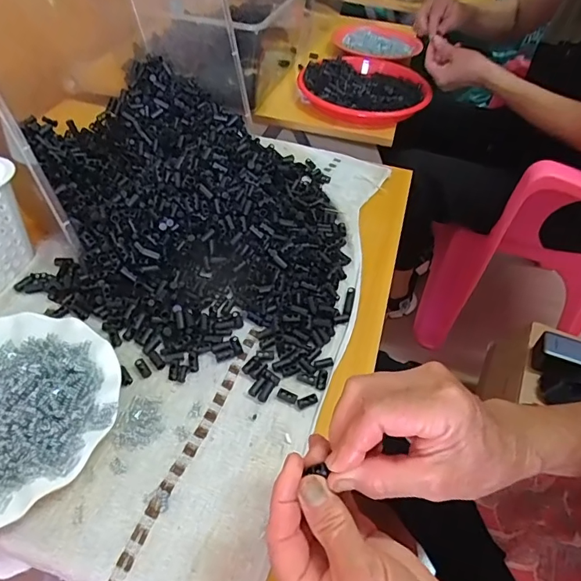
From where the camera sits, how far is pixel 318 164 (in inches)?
26.52

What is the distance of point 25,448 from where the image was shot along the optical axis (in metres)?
0.356

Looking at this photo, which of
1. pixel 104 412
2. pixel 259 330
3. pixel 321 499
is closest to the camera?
pixel 321 499

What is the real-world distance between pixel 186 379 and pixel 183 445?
0.063 meters

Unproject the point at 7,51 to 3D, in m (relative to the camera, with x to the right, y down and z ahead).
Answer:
(-0.438, -0.371, 0.717)

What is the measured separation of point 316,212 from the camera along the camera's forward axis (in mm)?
591

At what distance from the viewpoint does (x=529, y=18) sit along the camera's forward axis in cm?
93.4

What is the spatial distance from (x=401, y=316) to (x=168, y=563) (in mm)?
875

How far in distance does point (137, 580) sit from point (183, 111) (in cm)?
52.3

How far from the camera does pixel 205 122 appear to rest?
599 mm

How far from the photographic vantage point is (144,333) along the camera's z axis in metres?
0.460

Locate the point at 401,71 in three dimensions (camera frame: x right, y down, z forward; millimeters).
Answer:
(214, -423, 869)

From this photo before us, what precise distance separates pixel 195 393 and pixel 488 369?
0.705 meters

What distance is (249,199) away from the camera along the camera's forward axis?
1.758 ft

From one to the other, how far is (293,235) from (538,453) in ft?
1.087

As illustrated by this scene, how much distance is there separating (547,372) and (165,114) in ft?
2.395

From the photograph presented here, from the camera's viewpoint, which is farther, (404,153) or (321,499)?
(404,153)

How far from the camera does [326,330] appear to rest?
46.8 cm

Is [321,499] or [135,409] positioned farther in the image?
[135,409]

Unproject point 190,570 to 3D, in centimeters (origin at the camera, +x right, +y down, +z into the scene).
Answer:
(-7.1, 19.9, 33.3)

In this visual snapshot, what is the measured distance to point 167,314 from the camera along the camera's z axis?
1.514ft

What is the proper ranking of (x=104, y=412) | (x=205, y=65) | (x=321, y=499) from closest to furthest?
(x=321, y=499), (x=104, y=412), (x=205, y=65)

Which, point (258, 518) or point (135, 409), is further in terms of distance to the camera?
point (135, 409)
